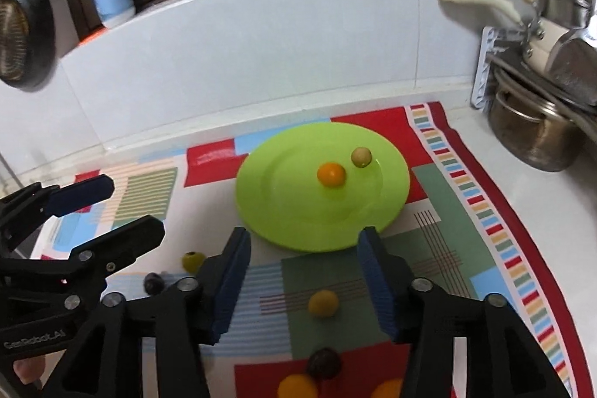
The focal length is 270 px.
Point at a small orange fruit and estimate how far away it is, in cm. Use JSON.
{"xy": [330, 174], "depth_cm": 31.5}
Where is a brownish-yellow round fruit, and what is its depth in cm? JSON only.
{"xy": [323, 304], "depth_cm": 21.1}
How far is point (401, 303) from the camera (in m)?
0.07
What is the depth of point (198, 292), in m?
0.07
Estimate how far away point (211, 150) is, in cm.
41.5
